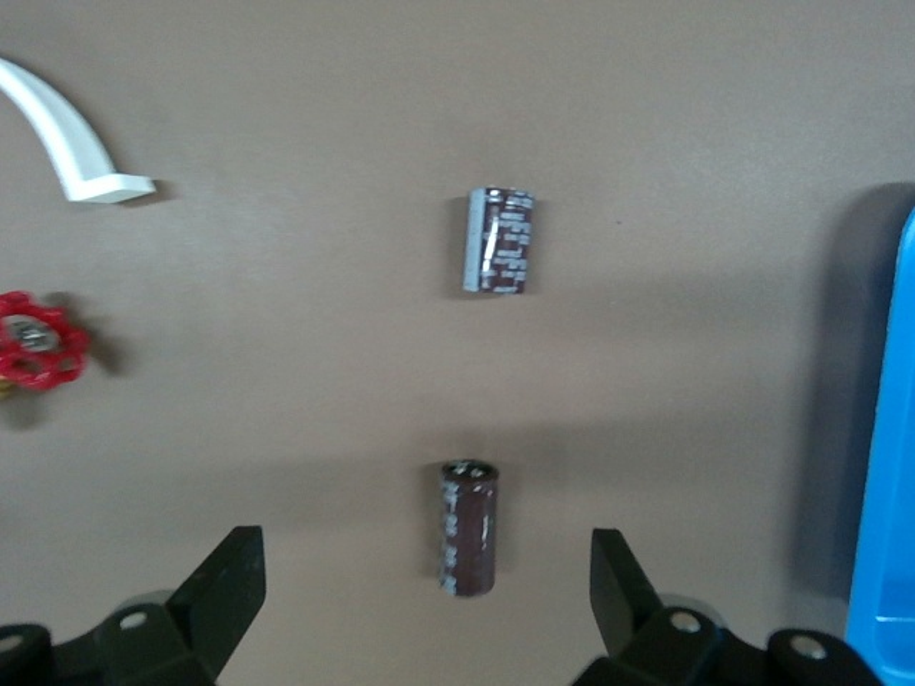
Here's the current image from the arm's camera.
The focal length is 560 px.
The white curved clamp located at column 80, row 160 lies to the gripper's left.
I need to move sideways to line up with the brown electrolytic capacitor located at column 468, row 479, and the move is 1.3 cm right.
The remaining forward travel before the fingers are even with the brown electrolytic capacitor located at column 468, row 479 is 10.2 cm.
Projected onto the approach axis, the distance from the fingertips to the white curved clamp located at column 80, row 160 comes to 9.6 cm.
